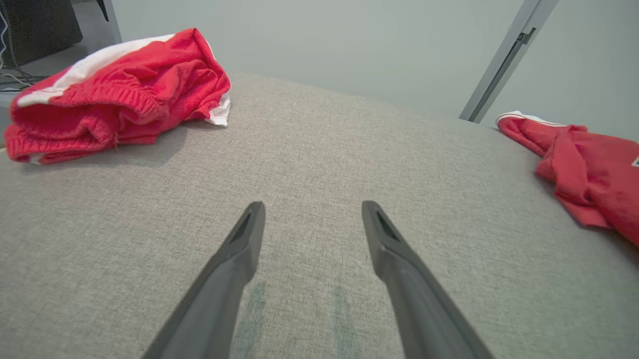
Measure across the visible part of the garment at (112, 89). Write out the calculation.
Real size ~ 8.0 cm
Endpoints: (104, 48), (124, 143)
Size in pixels = sqrt((124 - 104)**2 + (143 - 48)**2) = 97 px
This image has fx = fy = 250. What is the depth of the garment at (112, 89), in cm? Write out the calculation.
Depth = focal length * real size / size in pixels = 250 * 8.0 / 97 = 20.6 cm
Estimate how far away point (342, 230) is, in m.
0.174
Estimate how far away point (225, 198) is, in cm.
18.1
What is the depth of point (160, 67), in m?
0.209
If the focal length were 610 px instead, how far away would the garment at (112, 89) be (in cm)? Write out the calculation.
Depth = focal length * real size / size in pixels = 610 * 8.0 / 97 = 50.3 cm
